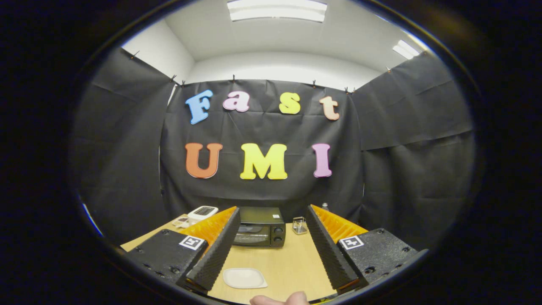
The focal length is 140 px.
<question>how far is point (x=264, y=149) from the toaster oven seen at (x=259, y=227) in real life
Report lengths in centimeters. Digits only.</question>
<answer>69.7</answer>
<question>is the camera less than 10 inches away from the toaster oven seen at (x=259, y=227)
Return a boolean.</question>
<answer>false</answer>
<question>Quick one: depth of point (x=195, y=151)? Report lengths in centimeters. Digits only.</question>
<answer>98.3</answer>
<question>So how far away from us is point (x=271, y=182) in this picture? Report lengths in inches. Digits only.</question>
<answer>39.4</answer>
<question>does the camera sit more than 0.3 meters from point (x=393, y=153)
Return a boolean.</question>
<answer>true</answer>
